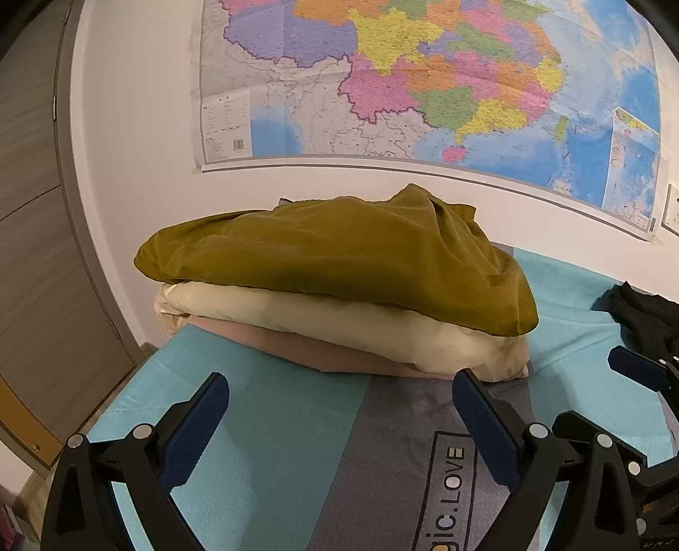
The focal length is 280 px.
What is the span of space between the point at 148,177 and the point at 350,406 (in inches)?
30.16

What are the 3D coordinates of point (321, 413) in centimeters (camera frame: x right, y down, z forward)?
(-1.4, 11.0, 19.9)

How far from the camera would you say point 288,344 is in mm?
239

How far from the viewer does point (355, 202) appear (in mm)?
319

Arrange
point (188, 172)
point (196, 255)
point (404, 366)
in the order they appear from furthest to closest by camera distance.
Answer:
1. point (188, 172)
2. point (196, 255)
3. point (404, 366)

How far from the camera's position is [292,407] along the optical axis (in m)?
0.202

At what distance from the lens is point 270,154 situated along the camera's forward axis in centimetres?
45.6

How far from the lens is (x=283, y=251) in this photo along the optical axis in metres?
0.240

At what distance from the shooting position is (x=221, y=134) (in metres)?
0.466

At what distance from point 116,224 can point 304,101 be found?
2.830 feet

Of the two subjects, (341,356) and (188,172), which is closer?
(341,356)

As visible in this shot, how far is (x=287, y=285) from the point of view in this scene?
22.2cm

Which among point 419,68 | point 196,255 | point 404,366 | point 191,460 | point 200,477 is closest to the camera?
point 191,460

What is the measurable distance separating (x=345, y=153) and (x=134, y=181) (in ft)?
2.180

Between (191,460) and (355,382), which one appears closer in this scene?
(191,460)

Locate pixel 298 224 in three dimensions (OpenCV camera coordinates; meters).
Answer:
(-0.047, -0.060, 0.315)

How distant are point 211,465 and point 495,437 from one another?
0.189 metres

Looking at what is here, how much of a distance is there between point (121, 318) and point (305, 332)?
1.213 metres

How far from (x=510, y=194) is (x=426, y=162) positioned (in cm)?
13.8

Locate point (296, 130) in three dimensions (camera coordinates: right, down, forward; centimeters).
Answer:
(-7.2, -24.8, 41.9)

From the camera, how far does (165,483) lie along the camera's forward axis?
4.7cm

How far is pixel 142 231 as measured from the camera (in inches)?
27.96

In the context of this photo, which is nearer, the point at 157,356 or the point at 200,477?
the point at 200,477
